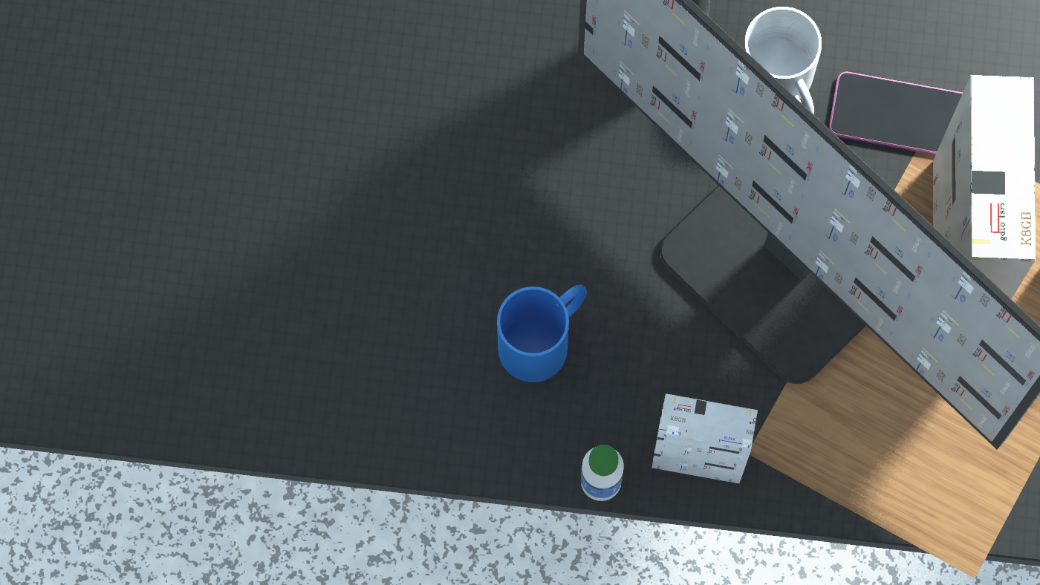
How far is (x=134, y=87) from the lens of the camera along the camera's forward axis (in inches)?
122.59

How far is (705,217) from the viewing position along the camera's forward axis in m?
3.062

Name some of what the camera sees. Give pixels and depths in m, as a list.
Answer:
- monitor [807, 223]: 2.840 m

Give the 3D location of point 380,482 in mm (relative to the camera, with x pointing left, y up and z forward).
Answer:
(146, -200, 2995)

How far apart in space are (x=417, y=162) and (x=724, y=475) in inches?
18.88

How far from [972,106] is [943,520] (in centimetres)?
45.4

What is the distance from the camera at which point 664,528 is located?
382.8 cm

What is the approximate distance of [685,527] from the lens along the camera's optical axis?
3828 mm

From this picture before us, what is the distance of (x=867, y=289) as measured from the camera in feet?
9.340

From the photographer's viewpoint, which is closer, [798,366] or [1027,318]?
[1027,318]

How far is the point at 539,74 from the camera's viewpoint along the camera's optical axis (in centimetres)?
311.7

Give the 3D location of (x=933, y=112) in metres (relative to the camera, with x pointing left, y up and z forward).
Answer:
(-0.449, 0.196, 3.095)

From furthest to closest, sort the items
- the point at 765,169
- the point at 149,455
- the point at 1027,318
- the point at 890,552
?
the point at 890,552, the point at 149,455, the point at 765,169, the point at 1027,318

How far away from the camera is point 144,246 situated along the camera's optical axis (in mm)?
3065

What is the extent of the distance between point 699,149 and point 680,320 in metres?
0.205

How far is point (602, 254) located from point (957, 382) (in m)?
0.432

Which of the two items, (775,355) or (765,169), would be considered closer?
(765,169)

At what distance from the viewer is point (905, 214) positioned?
8.497 ft
